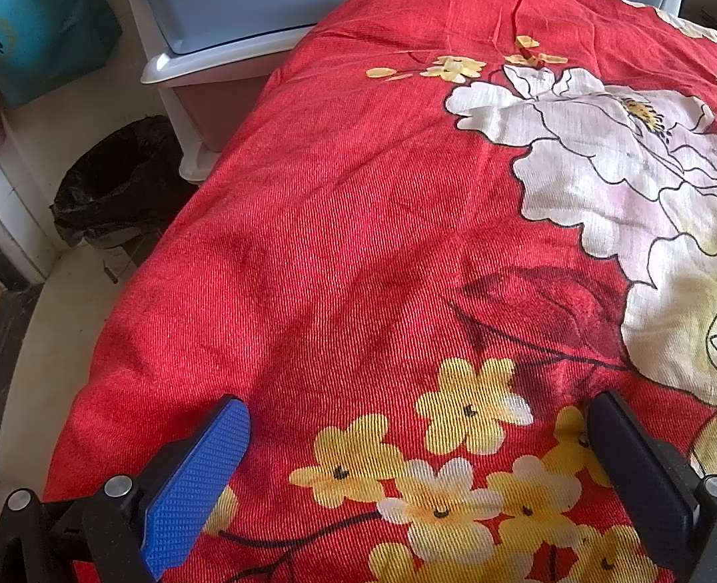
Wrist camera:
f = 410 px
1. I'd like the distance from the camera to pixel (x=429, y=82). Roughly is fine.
14 cm
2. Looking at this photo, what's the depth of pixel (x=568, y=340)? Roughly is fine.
9 cm
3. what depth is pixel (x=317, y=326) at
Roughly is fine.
10 cm
